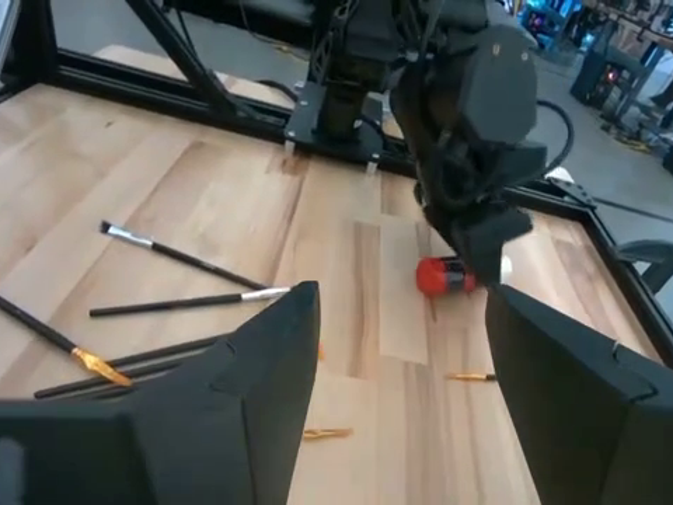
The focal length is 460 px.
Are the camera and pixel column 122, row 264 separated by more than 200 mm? Yep
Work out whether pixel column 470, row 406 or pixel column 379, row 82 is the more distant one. Pixel column 379, row 82
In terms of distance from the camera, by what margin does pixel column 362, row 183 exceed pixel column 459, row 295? Around 123 mm
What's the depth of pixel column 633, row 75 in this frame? Around 4067 mm
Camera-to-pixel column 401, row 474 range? Around 282 mm
